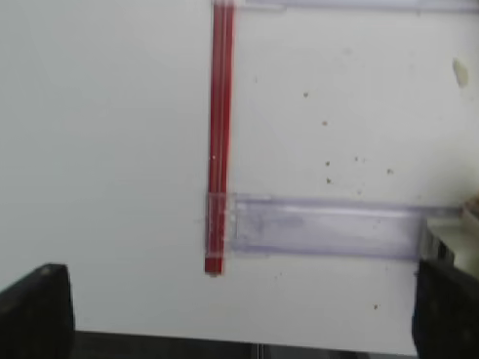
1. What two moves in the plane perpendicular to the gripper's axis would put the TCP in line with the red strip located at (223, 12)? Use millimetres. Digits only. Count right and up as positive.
[-8, 63]
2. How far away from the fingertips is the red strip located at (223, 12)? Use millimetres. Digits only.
168
